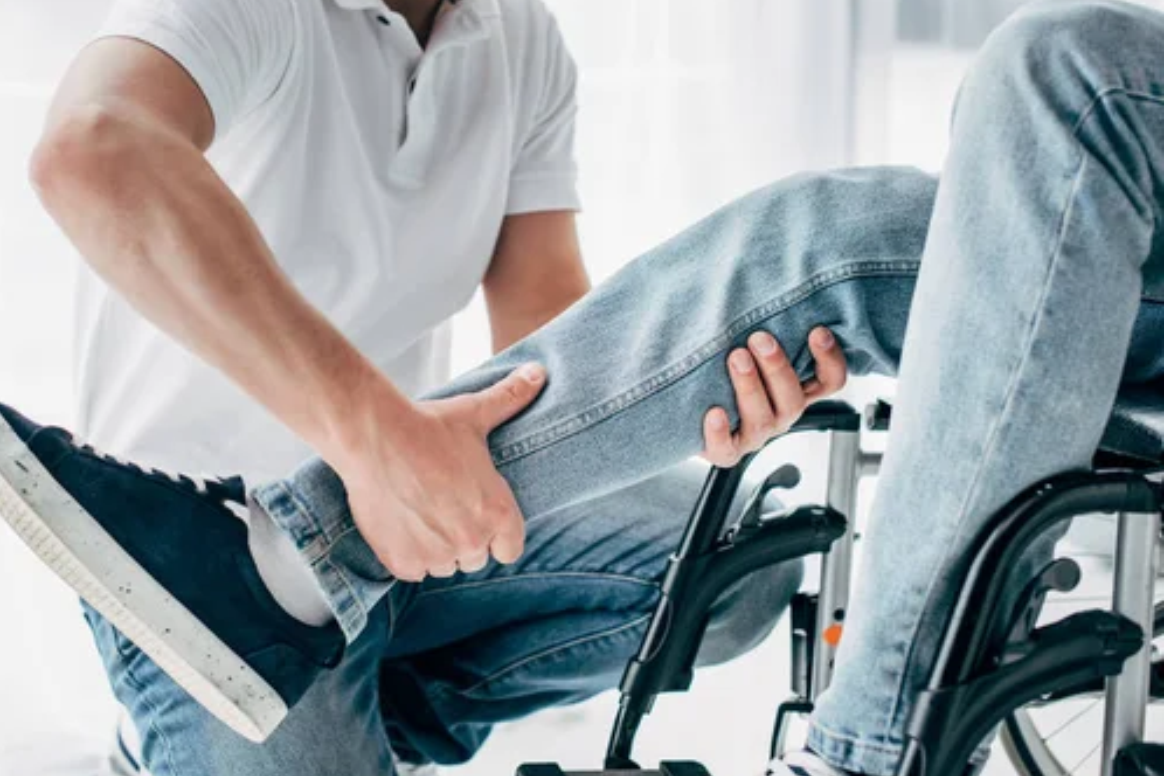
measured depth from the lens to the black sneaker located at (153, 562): 1.36 metres.
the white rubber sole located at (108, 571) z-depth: 1.34 metres.
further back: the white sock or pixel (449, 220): Pixel (449, 220).
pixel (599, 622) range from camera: 1.76 metres.
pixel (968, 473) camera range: 1.24 metres.
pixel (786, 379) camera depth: 1.42 metres.
